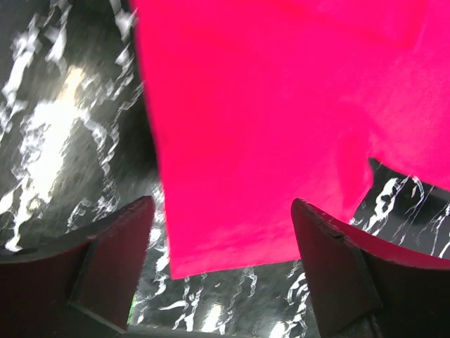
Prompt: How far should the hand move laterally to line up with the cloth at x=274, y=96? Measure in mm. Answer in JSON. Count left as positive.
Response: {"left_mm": -38}

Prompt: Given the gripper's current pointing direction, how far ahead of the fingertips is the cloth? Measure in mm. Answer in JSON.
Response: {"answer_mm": 97}

